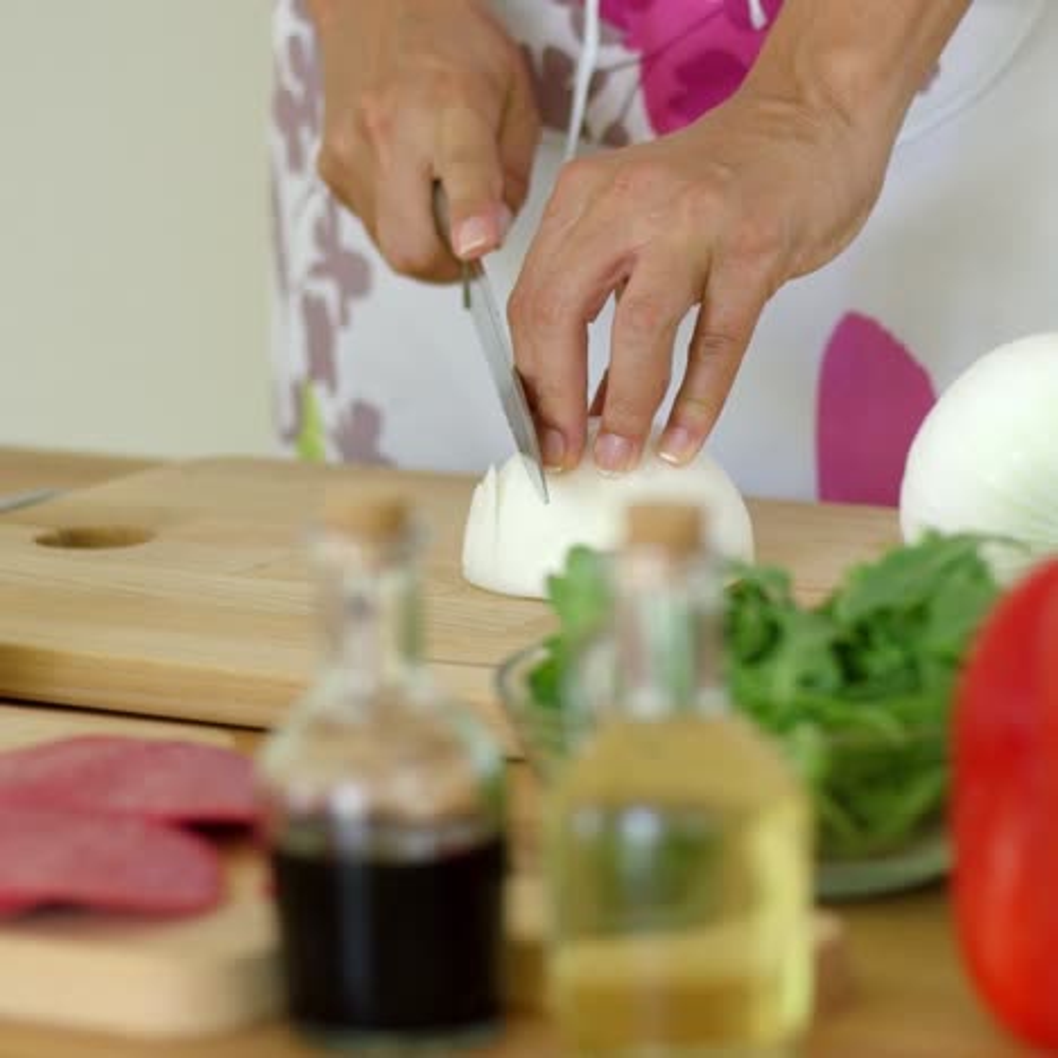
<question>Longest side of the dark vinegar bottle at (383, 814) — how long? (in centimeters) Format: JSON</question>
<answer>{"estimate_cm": 14.4}</answer>
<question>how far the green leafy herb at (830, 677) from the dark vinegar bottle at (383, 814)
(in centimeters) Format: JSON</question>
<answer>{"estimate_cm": 18.2}</answer>
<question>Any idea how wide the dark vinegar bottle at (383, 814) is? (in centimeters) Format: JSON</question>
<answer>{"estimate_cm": 6.0}</answer>
